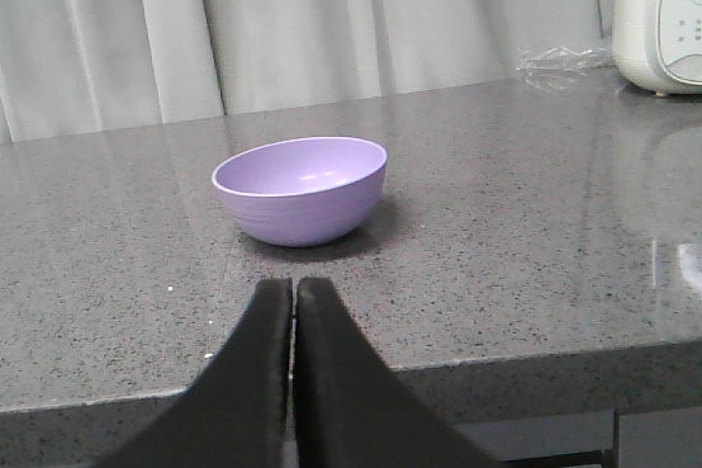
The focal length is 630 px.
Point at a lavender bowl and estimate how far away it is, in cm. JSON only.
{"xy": [275, 180], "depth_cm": 52.9}
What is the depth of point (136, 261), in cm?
48.9
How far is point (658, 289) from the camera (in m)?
0.360
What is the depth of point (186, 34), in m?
0.901
